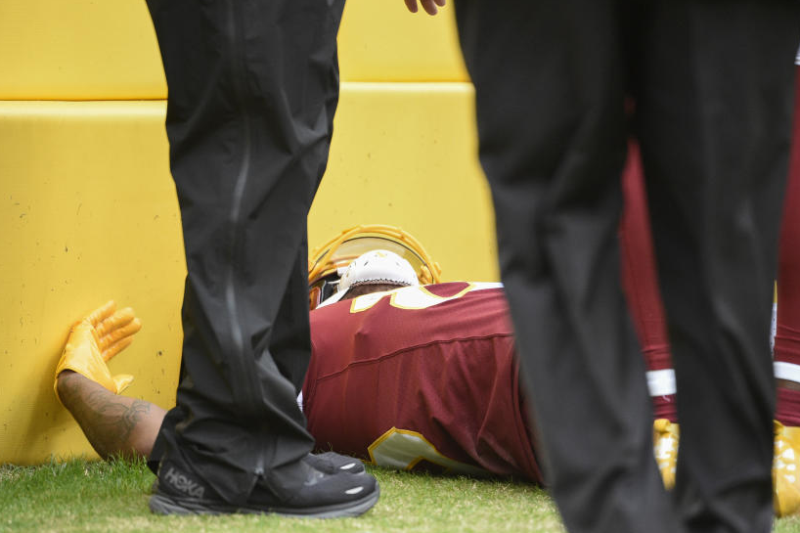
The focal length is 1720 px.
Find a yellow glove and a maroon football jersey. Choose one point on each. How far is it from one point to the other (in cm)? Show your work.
Yellow glove: pixel (99, 346), depth ≈ 273.3 cm
Maroon football jersey: pixel (420, 380), depth ≈ 252.5 cm
Difference across the image ≈ 51.8 cm
Depth difference = 273.3 − 252.5 = 20.8 cm
Total distance = √(difference across the image² + depth difference²) = √(51.8² + 20.8²) = 55.8 cm
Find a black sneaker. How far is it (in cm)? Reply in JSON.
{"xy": [261, 500], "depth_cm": 214.3}
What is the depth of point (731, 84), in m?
1.558
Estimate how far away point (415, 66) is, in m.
3.362
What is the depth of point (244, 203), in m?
2.106
